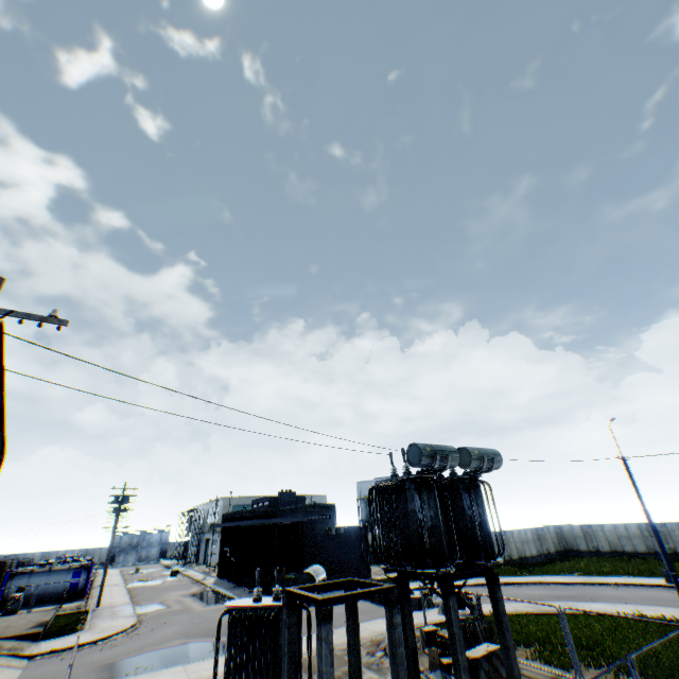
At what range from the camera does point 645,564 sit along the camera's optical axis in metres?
32.0

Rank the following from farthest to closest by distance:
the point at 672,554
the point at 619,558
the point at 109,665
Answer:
1. the point at 619,558
2. the point at 672,554
3. the point at 109,665

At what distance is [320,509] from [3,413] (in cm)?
2823

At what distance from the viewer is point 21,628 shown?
2131 cm

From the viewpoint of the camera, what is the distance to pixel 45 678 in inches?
605

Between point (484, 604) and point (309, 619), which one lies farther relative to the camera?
point (484, 604)

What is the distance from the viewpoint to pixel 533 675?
12391 millimetres

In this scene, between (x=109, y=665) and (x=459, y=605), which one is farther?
(x=459, y=605)

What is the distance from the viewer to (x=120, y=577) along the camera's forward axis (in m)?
48.2

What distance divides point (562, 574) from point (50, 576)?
4911cm

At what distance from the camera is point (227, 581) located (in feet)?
126

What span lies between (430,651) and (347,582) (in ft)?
19.2

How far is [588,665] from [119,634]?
25.5 metres

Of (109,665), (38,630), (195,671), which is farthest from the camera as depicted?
(38,630)

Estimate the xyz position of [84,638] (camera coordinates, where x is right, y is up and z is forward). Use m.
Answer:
(-15.32, -17.94, 20.39)

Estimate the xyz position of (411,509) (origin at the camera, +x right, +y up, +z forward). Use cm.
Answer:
(242, -576, 1148)

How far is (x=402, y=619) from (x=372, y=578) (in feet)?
89.5

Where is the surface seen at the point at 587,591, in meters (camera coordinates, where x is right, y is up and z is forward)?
(18.20, -18.51, 24.94)

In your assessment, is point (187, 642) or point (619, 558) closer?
point (187, 642)

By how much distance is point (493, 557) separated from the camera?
38.3 feet

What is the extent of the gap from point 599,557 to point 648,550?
4696mm

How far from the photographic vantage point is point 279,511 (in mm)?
40094

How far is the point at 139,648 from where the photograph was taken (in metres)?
18.6
